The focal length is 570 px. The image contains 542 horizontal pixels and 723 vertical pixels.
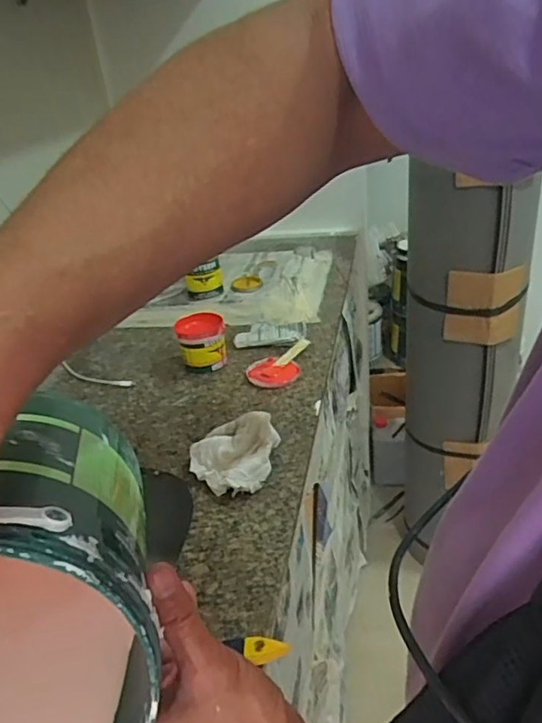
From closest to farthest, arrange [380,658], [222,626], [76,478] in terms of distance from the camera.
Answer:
1. [76,478]
2. [222,626]
3. [380,658]

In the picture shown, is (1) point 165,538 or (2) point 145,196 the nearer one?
(2) point 145,196

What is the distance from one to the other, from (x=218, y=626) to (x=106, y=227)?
0.410 meters

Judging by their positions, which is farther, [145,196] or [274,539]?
[274,539]

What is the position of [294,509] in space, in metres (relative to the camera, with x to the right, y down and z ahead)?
(0.026, 0.164, 0.631)

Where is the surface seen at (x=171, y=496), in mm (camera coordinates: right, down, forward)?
(-129, 173, 733)

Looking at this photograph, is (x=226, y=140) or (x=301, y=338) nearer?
(x=226, y=140)

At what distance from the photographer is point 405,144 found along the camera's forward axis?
0.305m

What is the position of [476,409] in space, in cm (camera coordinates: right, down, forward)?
(47.5, 11.2, 132.0)

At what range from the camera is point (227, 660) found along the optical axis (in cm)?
30.9

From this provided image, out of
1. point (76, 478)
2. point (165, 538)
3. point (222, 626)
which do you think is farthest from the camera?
point (165, 538)

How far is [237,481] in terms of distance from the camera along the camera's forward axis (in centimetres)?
64.5

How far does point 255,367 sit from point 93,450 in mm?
539

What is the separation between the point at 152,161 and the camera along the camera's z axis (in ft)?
0.758

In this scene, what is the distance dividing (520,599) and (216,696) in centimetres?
16.5

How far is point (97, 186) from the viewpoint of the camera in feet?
0.722

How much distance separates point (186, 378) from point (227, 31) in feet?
2.201

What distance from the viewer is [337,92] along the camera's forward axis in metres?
0.275

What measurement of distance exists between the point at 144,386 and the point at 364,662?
92.7 centimetres

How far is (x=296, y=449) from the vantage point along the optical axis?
719 mm

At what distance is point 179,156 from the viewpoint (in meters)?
0.238

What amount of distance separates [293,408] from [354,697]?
0.875m

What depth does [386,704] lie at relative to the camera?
1.288 m
